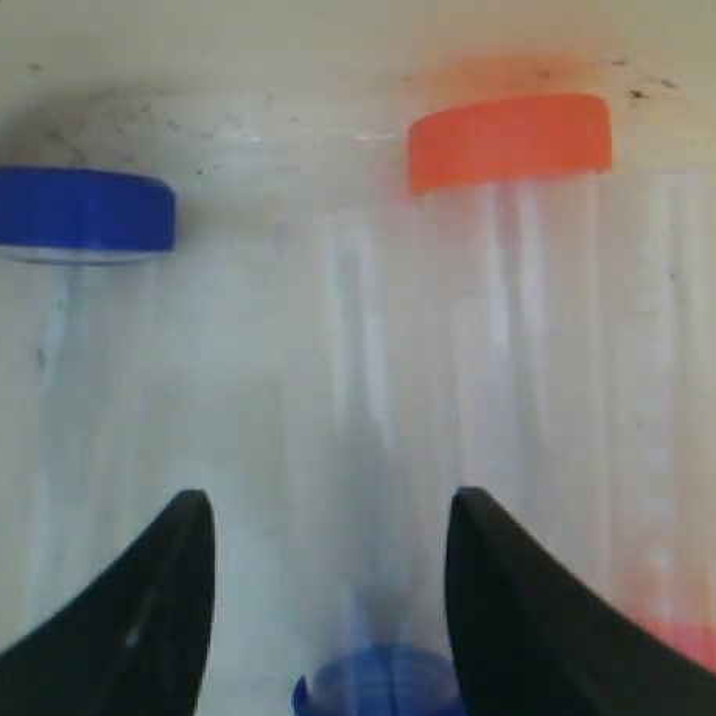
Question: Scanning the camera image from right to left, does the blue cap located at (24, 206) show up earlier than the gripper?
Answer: no

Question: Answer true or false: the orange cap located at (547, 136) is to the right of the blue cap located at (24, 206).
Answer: true

